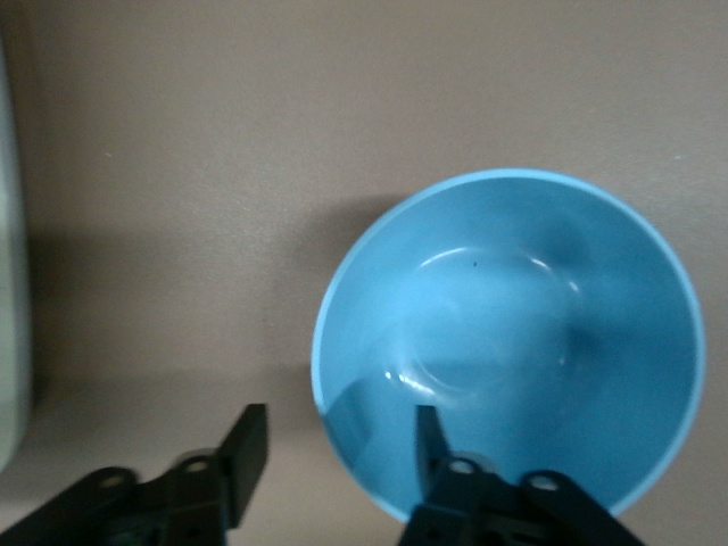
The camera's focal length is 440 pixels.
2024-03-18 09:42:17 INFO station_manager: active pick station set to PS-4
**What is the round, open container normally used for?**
Holding or serving food

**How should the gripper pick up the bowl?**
Pinch the rim gently, keeping it level

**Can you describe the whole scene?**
A blue bowl sits on a plain greyish-brown surface, with the two black fingers of a gripper reaching in from the bottom edge. Part of a pale object with a curved edge shows at the far left. The picture is slightly blurry, and soft shadows fall across the surface.

**Of the spot at pixel 110,491 and the spot at pixel 66,472, which is a longer way from the camera?**
spot at pixel 66,472

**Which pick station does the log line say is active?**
PS-4

**Length of the straight line joining the blue bowl near 512,342 and the spot at pixel 66,472? (in inches) Round it. Number only.**
9

**What's the camera's distance to the blue bowl near 512,342? (in inches) Round it. Number only.**
8

**depth from camera for the spot at pixel 352,59
(in inches) Round it. Number only.**
8

